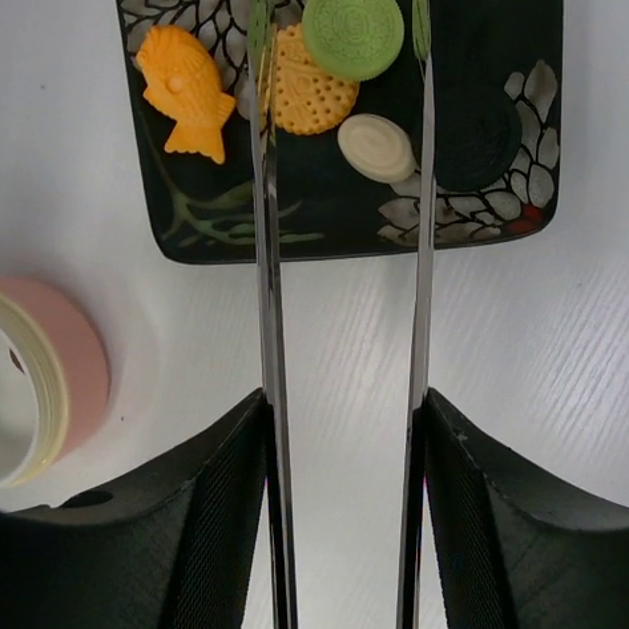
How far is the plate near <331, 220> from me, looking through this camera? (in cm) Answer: 24.8
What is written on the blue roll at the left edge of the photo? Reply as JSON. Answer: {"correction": "The roll at the left edge is pink, not blue, and no writing can be seen on it."}
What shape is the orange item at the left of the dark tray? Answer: It is shaped like a fish.
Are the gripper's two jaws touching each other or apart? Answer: The two jaws are apart, with a gap between them.
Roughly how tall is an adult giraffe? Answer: An adult giraffe is roughly 4.5 to 5.5 metres tall.
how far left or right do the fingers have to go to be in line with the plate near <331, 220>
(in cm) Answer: left by 0.8
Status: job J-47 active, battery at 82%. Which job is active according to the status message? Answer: Job J-47.
